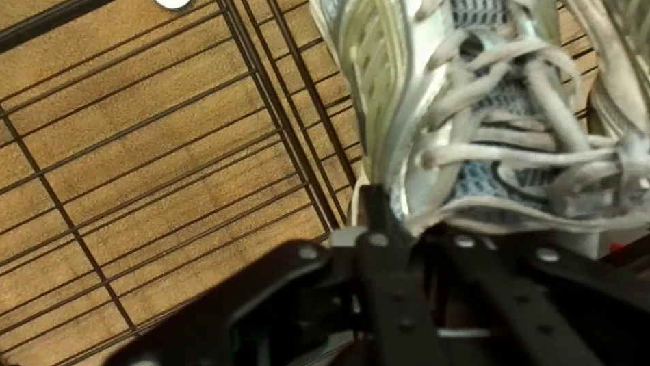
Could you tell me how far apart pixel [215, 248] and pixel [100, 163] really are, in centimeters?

They're about 15.1 centimeters apart.

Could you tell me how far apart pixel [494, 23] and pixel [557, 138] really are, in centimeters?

They're about 4.3 centimeters apart.

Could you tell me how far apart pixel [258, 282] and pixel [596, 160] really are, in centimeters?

They're about 10.0 centimeters apart.

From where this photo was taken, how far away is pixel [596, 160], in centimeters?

Estimated at 14.4 centimeters.

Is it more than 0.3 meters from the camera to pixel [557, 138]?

nope

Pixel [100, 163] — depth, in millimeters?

516 millimeters or so.

